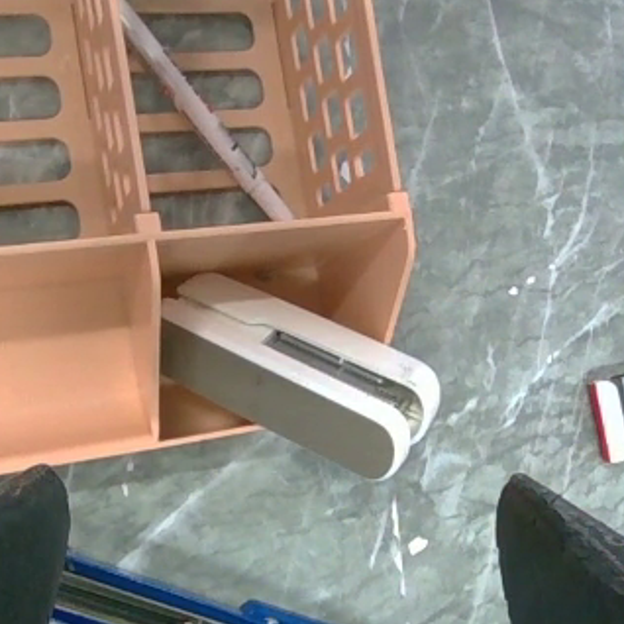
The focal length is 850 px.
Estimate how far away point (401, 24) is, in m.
0.372
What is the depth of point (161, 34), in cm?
33.5
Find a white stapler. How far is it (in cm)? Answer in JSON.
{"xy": [330, 389], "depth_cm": 27.3}
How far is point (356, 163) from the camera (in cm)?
29.2
